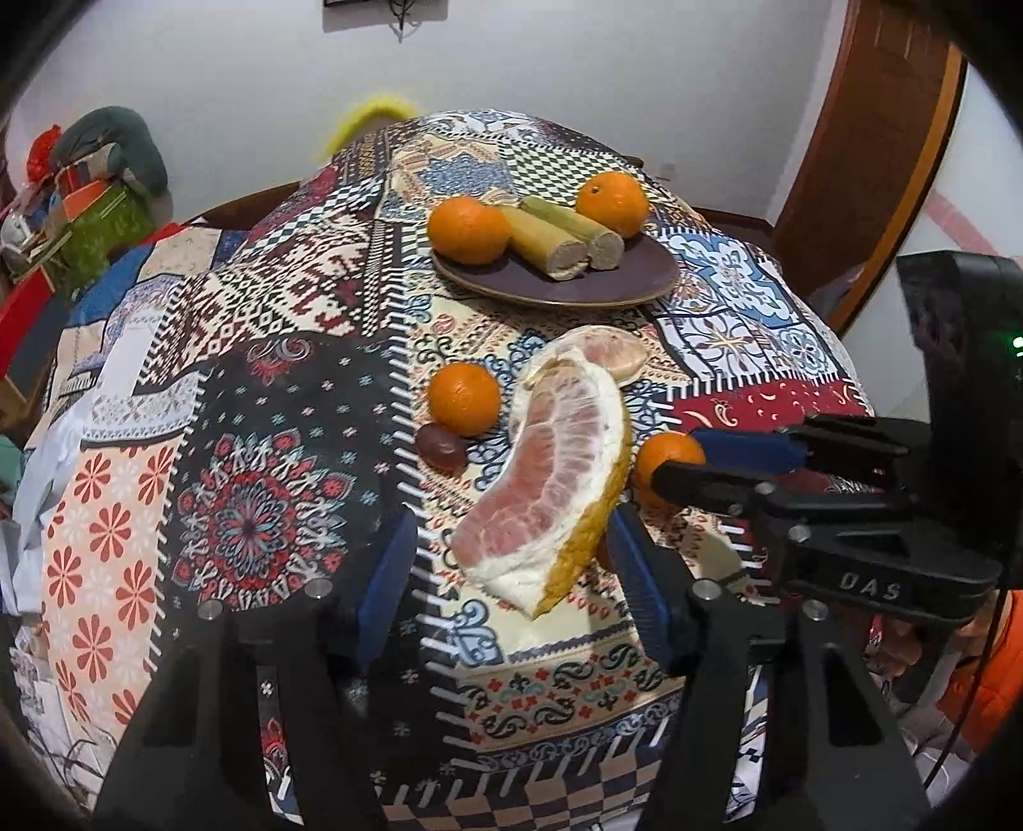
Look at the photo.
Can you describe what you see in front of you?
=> A large wedge of pink citrus with thick white pith lies between my gripper's fingers, with small orange fruits and a dark reddish-brown oval item nearby. Behind it, a dark plate holds two orange fruits and two cut pieces of a yellow-green stalk. Another black gripper with blue pads reaches in from the right, and there is a pale wall and a brown door in the background.
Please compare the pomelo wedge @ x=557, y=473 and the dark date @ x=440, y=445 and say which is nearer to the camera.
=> The pomelo wedge
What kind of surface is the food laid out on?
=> A patchwork-patterned cloth.
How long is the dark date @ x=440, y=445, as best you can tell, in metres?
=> 0.028 m
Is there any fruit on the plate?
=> Yes, there is.
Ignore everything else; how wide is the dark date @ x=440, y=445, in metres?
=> 0.018 m
